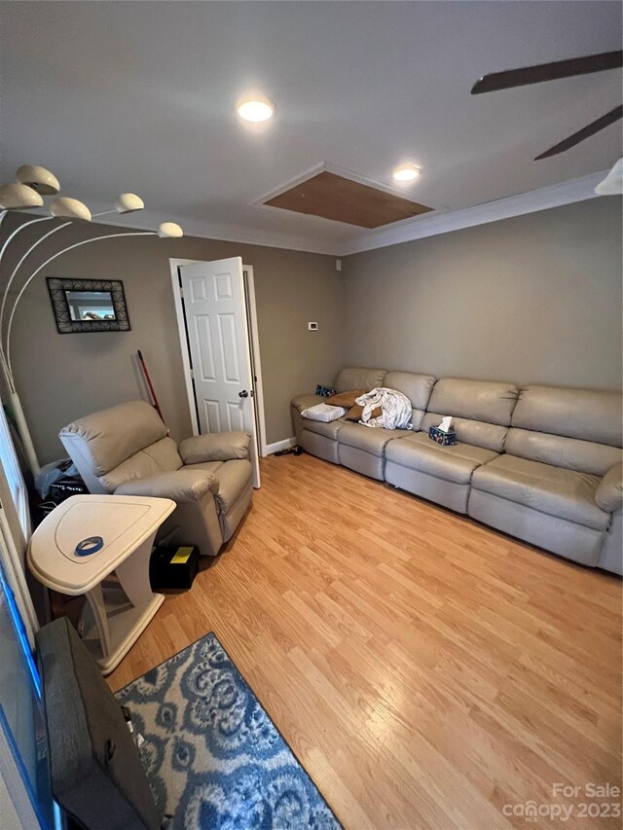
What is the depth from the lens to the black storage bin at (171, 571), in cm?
199.4
